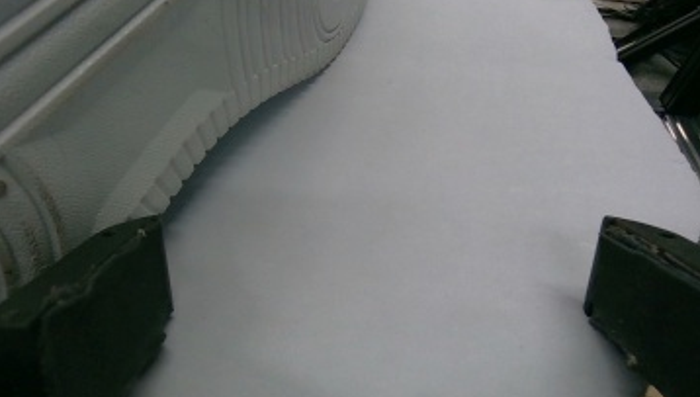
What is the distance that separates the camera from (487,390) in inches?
3.37

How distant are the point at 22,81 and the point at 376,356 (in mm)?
79

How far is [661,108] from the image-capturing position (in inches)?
47.21

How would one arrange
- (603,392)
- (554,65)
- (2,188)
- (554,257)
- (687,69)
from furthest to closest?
1. (687,69)
2. (554,65)
3. (554,257)
4. (603,392)
5. (2,188)

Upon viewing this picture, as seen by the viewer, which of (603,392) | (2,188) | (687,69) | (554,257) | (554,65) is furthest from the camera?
(687,69)

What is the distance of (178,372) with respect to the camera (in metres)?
0.086

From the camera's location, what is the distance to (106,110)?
3.06 inches

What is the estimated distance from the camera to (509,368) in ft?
0.291

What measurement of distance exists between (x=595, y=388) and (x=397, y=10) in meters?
0.169

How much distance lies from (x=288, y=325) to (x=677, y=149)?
0.427ft

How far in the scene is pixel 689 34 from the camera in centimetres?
110.4

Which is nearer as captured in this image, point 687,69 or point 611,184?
point 611,184

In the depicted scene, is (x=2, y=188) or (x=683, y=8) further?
(x=683, y=8)

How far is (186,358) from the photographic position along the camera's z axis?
0.290ft

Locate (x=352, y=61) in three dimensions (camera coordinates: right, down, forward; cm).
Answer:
(0.1, -5.3, 16.7)

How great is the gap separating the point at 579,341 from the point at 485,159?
0.058 metres

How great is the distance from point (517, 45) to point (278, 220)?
0.420ft

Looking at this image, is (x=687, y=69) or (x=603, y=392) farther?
(x=687, y=69)

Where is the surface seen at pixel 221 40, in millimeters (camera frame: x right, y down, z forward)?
(-31, -38, 102)

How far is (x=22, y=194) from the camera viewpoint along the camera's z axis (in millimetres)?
66

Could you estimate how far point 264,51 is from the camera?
4.69 inches

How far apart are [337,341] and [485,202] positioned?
57 millimetres

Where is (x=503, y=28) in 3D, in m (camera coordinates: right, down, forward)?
(0.066, -0.074, 0.187)
